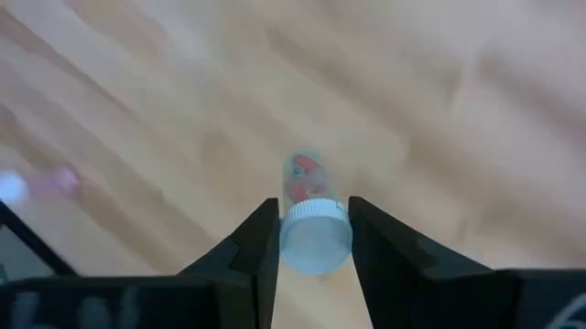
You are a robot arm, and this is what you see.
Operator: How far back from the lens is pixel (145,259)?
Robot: Close to 315 mm.
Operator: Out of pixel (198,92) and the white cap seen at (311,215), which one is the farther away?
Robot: Pixel (198,92), I'd say.
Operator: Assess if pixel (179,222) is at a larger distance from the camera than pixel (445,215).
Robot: Yes
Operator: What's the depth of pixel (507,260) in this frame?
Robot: The depth is 226 mm.
